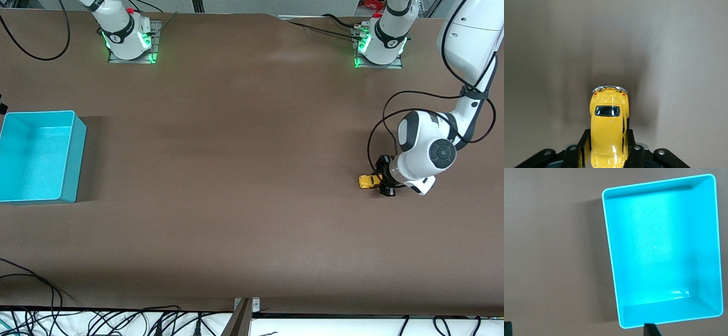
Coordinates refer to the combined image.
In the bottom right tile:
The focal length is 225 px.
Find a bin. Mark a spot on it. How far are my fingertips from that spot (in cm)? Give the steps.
Where the fingertips would meet: at (580, 328), depth ≈ 16.4 cm
Bin: at (657, 182), depth ≈ 46.6 cm
Ahead = object depth − fingertip depth = 46.6 − 16.4 = 30.2 cm
Right of the fingertips ≈ 14.0 cm
Down from the fingertips ≈ -19.3 cm
Total distance = √(ahead² + right² + down²) = √(30.2² + 14.0² + (-19.3)²) = 38.5 cm
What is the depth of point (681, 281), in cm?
60.4
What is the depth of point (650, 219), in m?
0.582
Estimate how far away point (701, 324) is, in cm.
62.2
